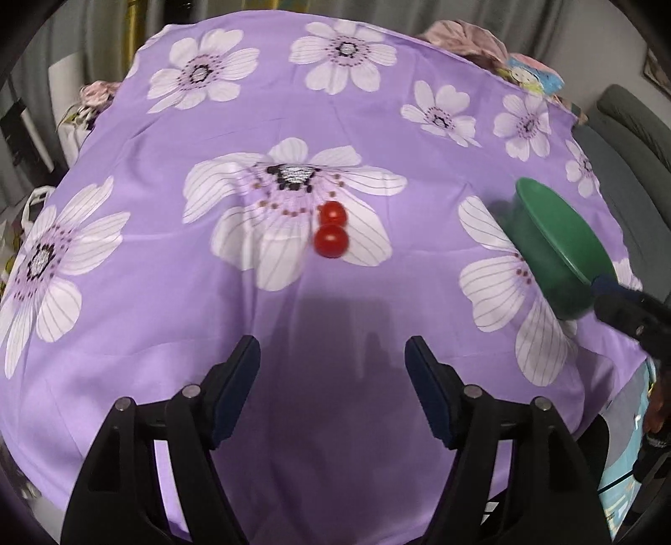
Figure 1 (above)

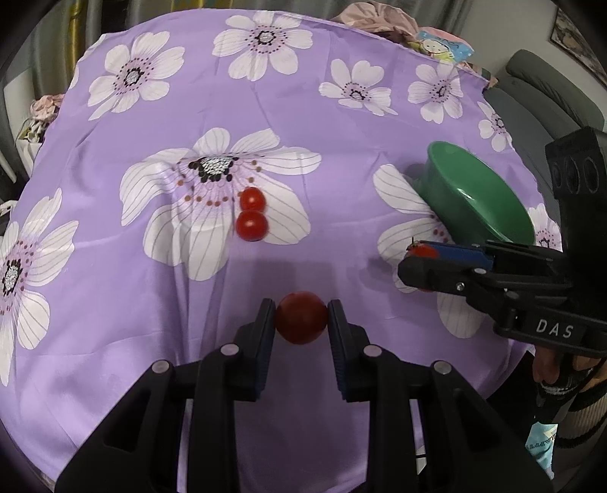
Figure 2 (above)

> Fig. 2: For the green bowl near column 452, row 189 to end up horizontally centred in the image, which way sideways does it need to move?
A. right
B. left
B. left
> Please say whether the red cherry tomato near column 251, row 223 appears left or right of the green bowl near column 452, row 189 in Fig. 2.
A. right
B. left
B. left
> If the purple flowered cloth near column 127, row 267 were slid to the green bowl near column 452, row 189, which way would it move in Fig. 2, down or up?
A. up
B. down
A. up
